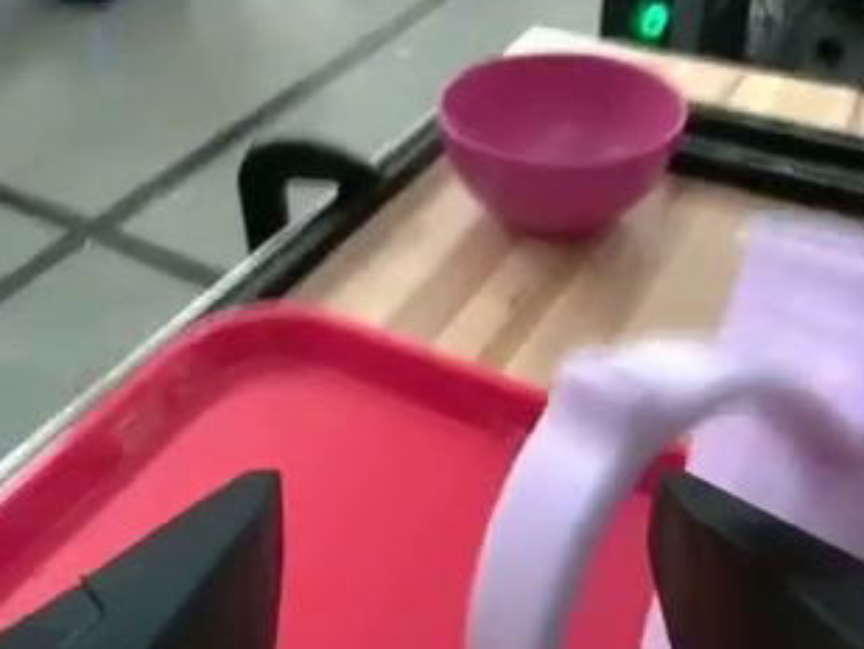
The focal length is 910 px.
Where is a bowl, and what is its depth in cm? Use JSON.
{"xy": [563, 121], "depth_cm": 61.1}
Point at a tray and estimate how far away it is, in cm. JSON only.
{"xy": [283, 393], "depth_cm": 47.4}
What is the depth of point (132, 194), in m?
2.229
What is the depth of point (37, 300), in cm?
193.1
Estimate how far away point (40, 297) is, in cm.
193.9
